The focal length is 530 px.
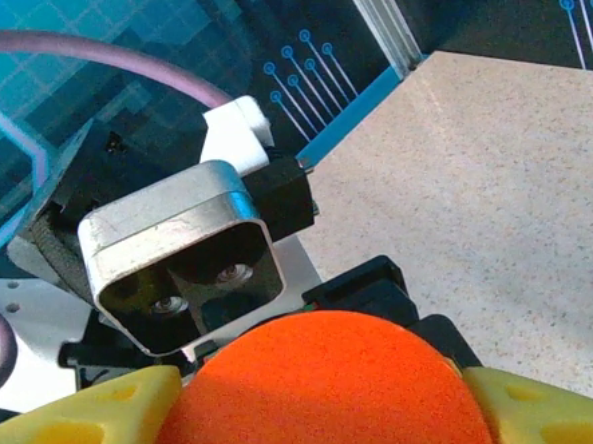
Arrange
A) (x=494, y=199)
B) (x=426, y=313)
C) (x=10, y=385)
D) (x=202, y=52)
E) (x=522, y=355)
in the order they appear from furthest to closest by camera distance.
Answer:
1. (x=202, y=52)
2. (x=494, y=199)
3. (x=426, y=313)
4. (x=522, y=355)
5. (x=10, y=385)

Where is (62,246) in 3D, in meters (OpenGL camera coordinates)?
(-0.087, -0.009, -0.199)

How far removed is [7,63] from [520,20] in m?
0.608

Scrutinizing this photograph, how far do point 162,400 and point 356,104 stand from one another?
801 mm

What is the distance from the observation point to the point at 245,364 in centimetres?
7.9

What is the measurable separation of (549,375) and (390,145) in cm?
38.2

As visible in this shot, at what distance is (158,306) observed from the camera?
0.131 meters

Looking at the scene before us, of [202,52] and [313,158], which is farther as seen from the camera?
[313,158]

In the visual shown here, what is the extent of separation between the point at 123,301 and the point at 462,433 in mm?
83

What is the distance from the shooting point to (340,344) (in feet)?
0.259

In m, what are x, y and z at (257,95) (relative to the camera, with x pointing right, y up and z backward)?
(-0.057, 0.188, -0.773)

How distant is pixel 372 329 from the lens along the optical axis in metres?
0.080

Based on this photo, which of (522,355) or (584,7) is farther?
(584,7)

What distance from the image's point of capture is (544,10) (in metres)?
0.559

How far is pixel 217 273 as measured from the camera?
13.3 centimetres

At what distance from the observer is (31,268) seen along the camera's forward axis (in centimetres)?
21.2

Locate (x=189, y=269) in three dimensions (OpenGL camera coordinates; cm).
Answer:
(-2.6, -1.1, -12.7)

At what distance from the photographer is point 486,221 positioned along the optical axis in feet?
1.690

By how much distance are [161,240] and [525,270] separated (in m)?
0.406

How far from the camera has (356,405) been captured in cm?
7.4

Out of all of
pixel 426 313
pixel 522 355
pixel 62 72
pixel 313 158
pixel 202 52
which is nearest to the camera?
pixel 522 355

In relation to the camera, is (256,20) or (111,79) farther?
(256,20)
